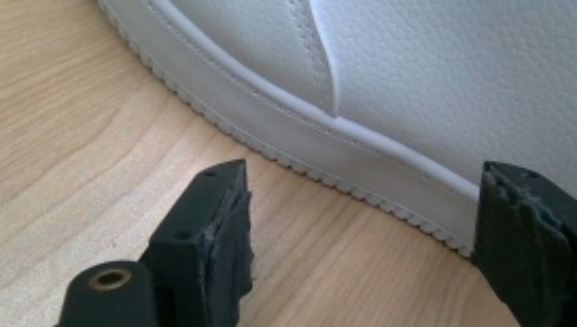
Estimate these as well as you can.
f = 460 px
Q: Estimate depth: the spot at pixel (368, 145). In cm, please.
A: 13.0 cm.
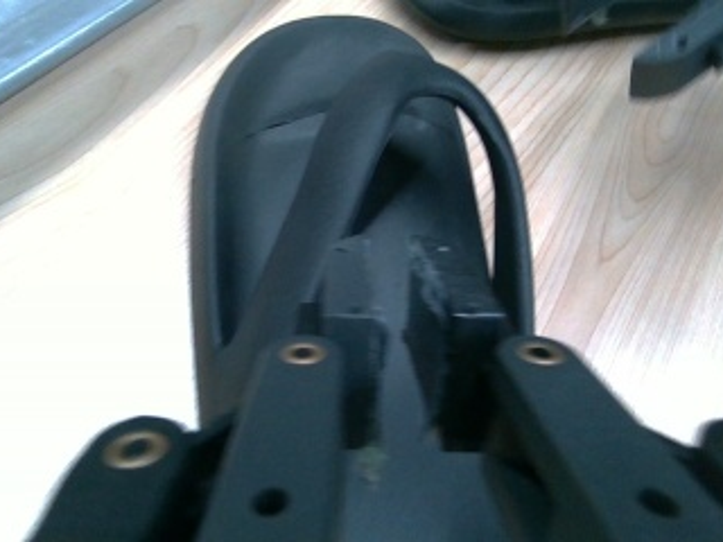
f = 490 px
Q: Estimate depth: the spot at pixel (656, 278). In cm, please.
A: 23.6 cm.
